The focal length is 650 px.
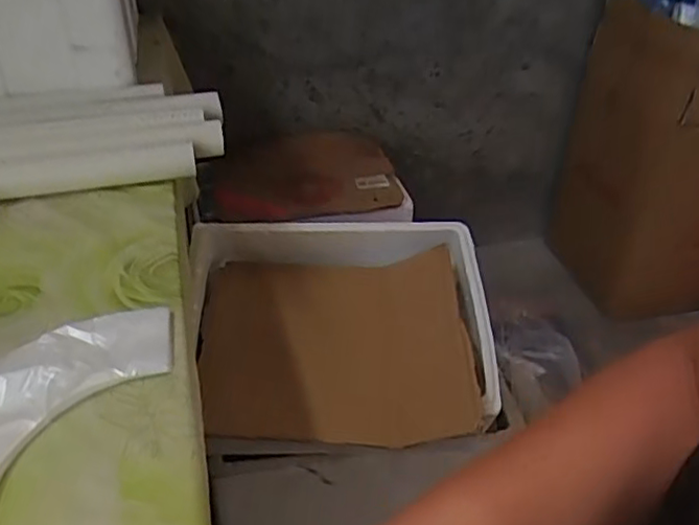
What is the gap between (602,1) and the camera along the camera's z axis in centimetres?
180.5

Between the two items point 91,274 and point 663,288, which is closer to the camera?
point 91,274

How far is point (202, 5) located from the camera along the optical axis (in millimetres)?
989

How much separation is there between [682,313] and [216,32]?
1.230m

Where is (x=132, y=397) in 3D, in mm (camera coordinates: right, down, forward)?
(-153, 95, 448)

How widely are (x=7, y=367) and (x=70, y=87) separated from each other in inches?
15.85

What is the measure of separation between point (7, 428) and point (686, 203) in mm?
1393

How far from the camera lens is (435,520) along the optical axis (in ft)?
1.020

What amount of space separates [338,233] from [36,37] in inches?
17.11

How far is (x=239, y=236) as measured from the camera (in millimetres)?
865

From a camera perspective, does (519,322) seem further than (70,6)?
Yes

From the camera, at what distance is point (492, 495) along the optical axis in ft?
1.084

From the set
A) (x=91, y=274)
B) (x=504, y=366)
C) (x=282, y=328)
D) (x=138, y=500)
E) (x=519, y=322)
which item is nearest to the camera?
(x=138, y=500)

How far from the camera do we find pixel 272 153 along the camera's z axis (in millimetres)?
1245

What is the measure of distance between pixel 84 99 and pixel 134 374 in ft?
1.293

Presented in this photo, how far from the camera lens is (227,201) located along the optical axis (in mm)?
1075

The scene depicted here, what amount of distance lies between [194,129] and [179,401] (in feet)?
1.057

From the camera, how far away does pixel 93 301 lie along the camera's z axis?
0.521 metres

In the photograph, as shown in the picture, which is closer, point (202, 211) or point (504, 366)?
point (202, 211)

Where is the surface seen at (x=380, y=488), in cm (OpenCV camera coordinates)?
(4.3, 31.2, 89.7)

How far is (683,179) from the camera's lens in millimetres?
1415

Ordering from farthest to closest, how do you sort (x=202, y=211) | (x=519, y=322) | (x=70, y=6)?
(x=519, y=322), (x=202, y=211), (x=70, y=6)

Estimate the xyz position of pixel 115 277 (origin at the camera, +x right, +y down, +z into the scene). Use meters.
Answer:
(-0.201, 0.013, 0.545)
